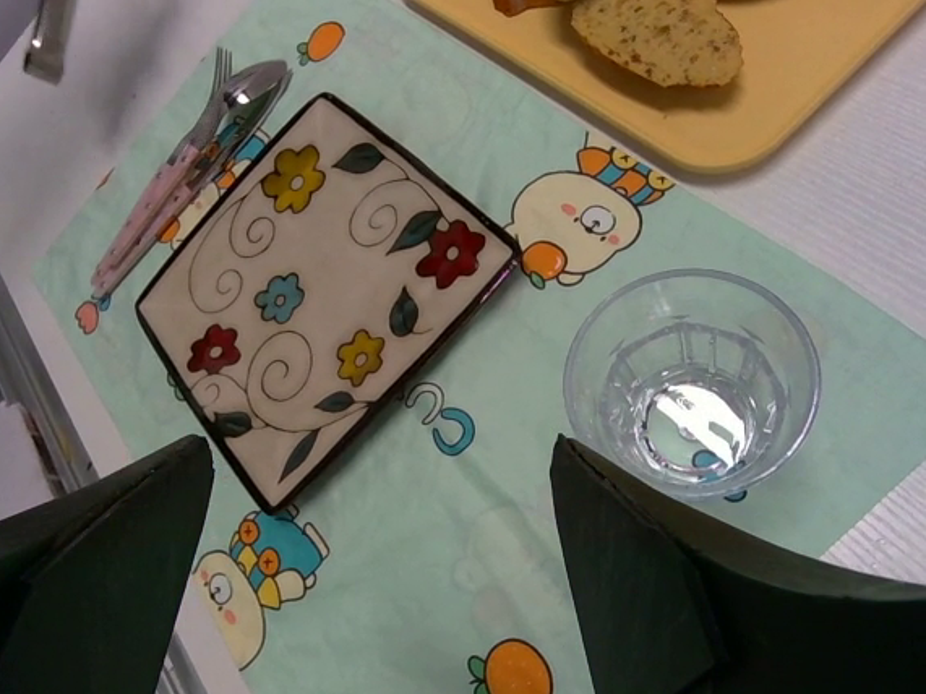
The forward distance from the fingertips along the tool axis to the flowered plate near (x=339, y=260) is 23 cm.
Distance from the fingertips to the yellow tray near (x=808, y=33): 33 cm.
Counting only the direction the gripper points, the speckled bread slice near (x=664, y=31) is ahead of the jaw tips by 27 cm.
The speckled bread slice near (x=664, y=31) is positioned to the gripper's right.
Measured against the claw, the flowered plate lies left.
